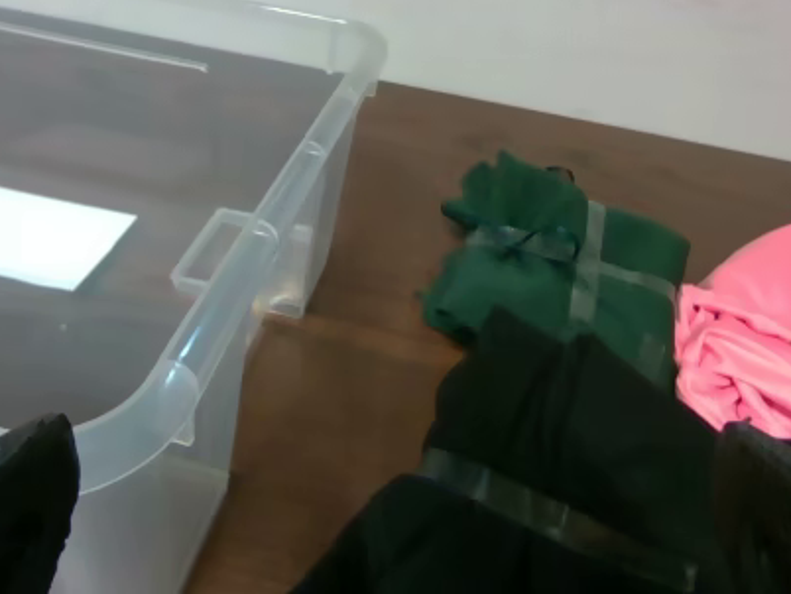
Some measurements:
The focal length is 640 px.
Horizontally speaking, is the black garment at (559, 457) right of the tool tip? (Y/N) Y
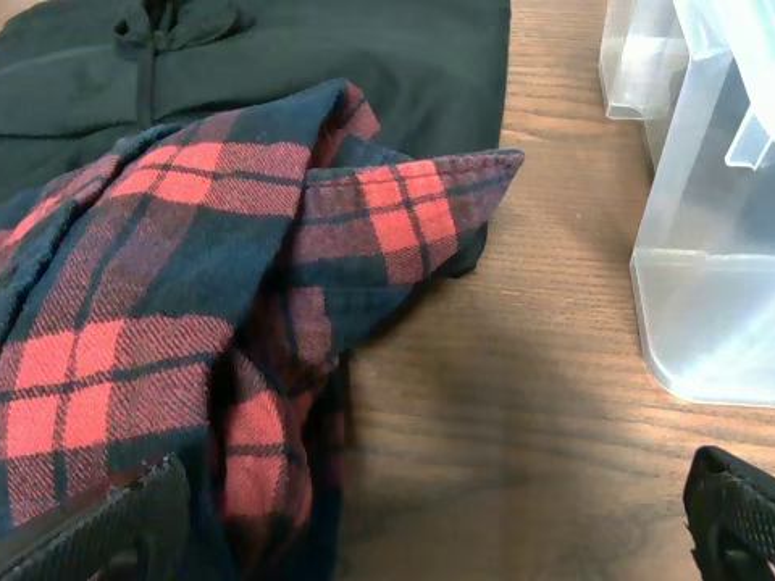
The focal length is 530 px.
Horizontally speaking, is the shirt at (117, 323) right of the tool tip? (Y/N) N
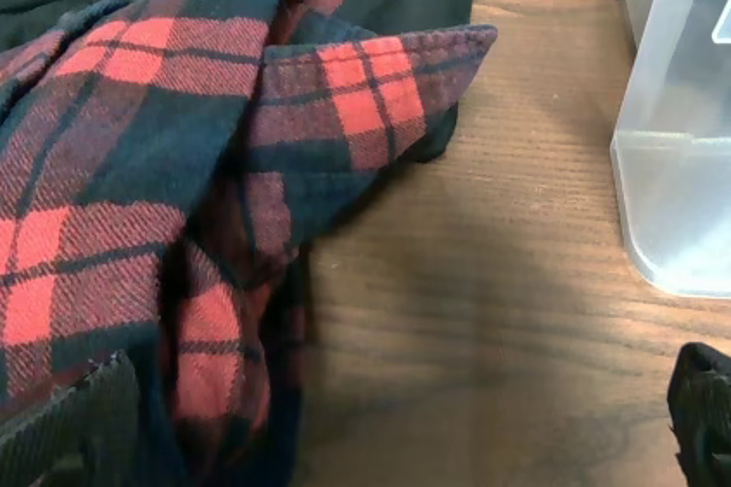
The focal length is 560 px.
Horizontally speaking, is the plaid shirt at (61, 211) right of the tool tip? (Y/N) N
